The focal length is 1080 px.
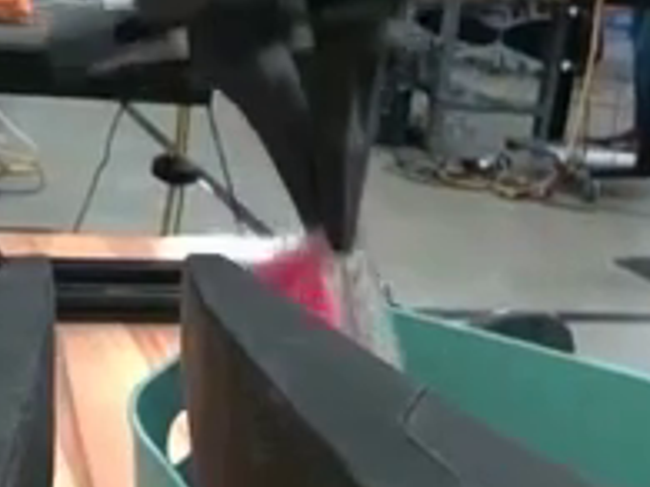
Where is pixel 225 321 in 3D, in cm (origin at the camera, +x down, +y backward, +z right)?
(0.6, -9.2, -0.9)

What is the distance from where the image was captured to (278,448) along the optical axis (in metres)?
0.083

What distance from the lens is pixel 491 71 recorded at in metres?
5.148

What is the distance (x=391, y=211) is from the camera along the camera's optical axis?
3973 mm

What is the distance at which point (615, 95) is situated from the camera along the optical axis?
493.6cm

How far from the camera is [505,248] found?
12.335 feet

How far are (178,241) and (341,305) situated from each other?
1.620 ft

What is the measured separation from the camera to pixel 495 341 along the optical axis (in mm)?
475

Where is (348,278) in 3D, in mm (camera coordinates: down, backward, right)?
(11, -391, 6)

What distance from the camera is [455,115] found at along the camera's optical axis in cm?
498.0

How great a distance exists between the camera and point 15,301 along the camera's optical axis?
9.0cm

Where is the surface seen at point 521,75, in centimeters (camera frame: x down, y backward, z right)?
(-76.0, -514.3, 83.7)

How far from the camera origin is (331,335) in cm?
9.0

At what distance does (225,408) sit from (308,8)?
0.904 ft
